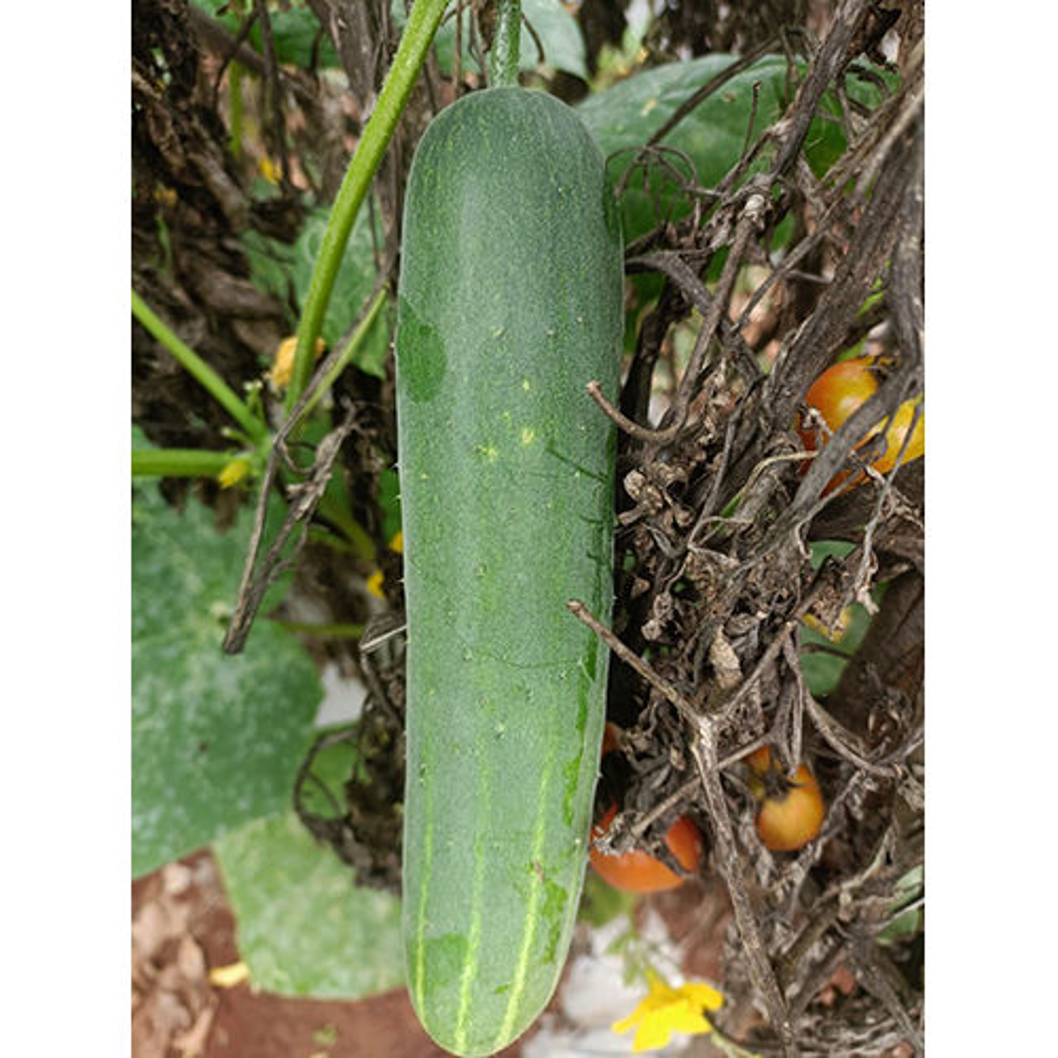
distance from the plant stem located at [199, 371] to the green leaf located at [204, 690] is roughly 4.1 inches
